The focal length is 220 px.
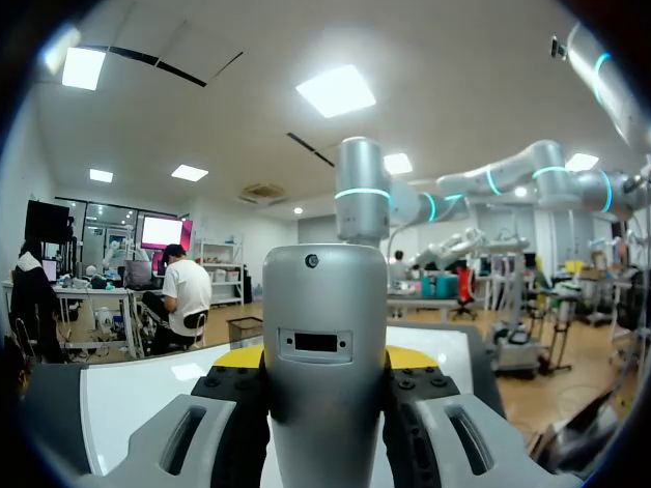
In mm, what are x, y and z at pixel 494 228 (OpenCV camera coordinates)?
(3978, -416, 4043)

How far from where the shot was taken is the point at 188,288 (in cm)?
133.5

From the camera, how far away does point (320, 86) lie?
1.643 meters

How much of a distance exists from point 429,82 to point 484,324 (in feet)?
11.678

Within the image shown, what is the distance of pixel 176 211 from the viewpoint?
4891 mm

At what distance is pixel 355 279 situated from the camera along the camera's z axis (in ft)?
0.249

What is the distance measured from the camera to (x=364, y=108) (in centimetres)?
201.9

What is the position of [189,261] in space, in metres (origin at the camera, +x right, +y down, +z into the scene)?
(-1.068, 0.127, 1.481)

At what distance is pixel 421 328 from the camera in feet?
2.307

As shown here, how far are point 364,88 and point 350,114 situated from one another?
490 mm

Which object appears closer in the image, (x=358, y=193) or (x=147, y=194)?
(x=358, y=193)

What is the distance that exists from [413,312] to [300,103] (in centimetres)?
399.2

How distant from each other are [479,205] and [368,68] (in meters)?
4.379

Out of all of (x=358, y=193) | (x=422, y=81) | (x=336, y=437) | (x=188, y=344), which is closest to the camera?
(x=336, y=437)

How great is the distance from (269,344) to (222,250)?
5615 mm

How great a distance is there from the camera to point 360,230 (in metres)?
0.350

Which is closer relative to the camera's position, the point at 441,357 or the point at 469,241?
the point at 441,357

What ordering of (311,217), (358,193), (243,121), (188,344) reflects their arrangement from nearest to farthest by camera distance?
(358,193), (188,344), (243,121), (311,217)

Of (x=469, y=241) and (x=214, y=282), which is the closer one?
(x=469, y=241)

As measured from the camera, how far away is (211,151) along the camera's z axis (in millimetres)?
2768

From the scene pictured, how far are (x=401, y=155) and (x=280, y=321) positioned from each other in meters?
3.433

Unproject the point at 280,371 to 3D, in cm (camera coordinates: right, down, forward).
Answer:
(-1.7, 4.8, 7.2)

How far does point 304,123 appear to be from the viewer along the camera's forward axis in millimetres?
2322
